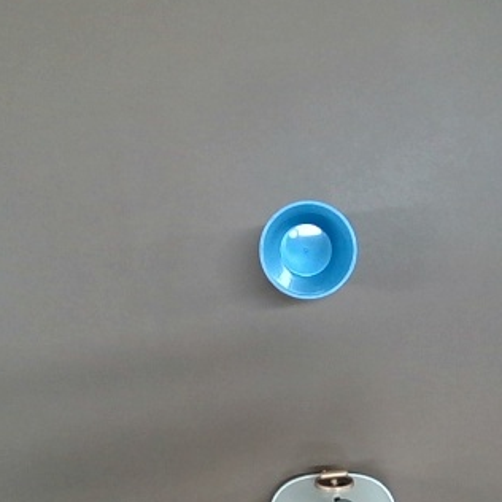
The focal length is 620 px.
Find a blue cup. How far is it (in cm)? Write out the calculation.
Position in the image: (307, 242)
Edges: (259, 251), (356, 251)
Size in the image = 356 - 259 = 97 px
Physical size ≈ 8.9 cm
Distance from the camera = focal length * physical size / size in the image = 620 * 8.9 / 97 = 56.9 cm
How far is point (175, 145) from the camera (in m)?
0.606
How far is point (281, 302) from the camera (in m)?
0.631
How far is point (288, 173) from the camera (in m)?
0.612
